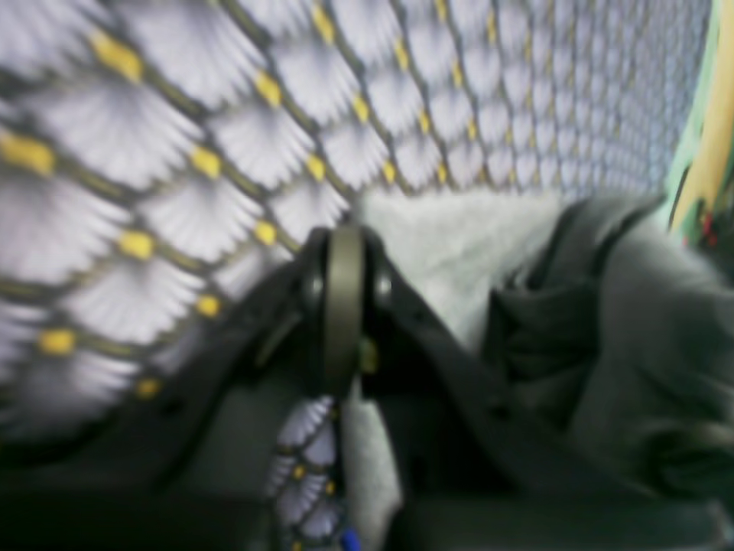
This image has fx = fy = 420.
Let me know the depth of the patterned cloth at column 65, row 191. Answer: 7.9 cm
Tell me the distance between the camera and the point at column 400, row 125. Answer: 15.4 cm
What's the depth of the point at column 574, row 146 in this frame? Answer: 29.9 cm
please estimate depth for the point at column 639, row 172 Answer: 46.8 cm
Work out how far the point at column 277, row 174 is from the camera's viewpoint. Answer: 11.8 cm
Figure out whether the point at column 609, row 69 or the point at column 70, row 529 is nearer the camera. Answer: the point at column 70, row 529
